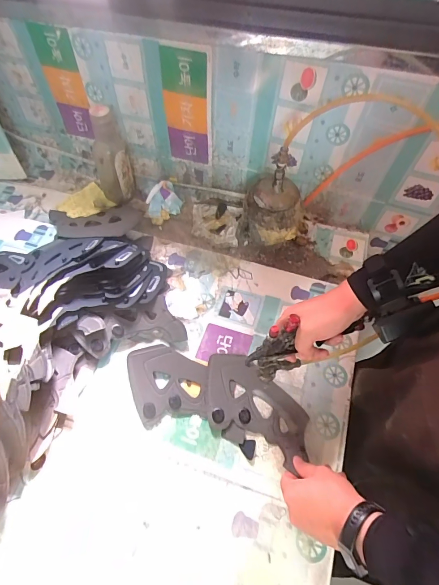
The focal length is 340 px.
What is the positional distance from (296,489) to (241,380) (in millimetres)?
184

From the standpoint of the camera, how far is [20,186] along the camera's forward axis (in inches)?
33.33

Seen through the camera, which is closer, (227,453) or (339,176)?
(227,453)

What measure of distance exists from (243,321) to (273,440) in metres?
0.209

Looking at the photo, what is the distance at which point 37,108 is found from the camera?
0.787m

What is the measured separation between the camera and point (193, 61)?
1.908 feet

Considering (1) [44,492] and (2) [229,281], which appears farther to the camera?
(2) [229,281]

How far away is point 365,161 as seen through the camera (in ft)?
2.052

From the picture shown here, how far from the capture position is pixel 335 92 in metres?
0.551

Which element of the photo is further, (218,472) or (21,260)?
(21,260)

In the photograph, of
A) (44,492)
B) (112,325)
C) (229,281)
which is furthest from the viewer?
(229,281)

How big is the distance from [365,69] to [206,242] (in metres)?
0.402

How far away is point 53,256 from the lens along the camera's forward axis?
679 mm

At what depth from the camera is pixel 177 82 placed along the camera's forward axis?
2.027ft

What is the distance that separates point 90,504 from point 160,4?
0.762 metres

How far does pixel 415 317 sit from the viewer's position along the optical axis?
40.6 centimetres

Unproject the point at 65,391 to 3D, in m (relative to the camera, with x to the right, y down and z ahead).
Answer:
(-0.249, 0.161, 0.552)

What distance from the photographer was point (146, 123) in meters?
0.718

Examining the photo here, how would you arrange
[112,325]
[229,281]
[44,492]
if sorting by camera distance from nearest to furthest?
[44,492], [112,325], [229,281]

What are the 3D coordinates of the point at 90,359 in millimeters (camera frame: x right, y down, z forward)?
(-224, 117, 593)

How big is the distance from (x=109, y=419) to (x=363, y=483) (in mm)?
400

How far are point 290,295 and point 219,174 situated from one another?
1.045 feet

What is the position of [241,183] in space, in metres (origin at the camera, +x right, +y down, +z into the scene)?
(0.049, -0.242, 0.757)
